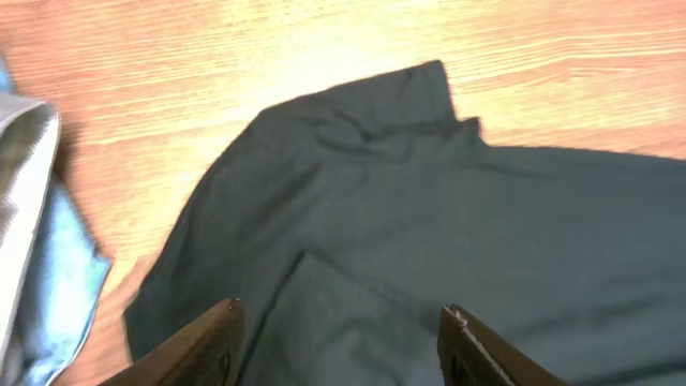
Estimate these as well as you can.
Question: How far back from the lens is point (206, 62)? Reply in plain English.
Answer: The camera's distance to point (206, 62) comes out to 28.2 cm.

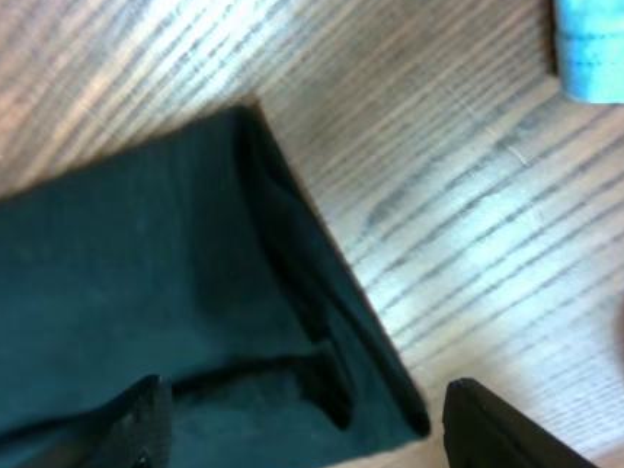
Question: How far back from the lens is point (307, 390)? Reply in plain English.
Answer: The camera's distance to point (307, 390) comes out to 19.1 cm.

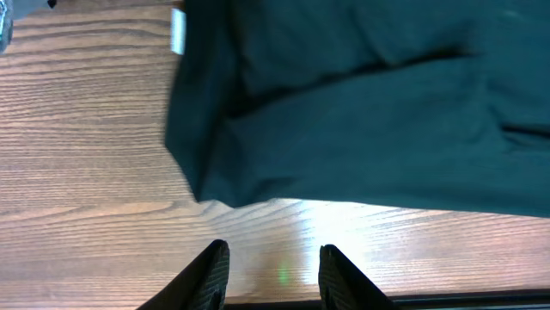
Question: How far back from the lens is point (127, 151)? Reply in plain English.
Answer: The camera's distance to point (127, 151) comes out to 22.7 cm.

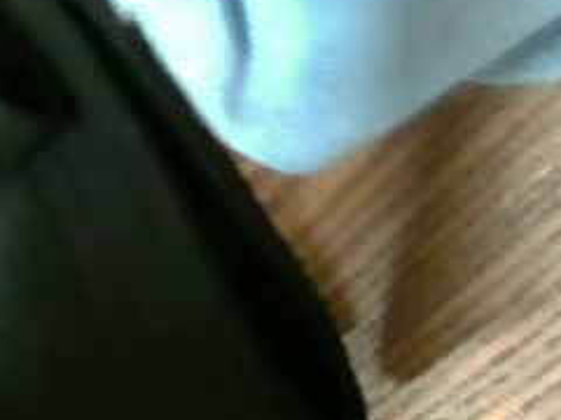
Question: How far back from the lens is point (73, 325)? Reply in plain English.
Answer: The camera's distance to point (73, 325) comes out to 11.5 cm.

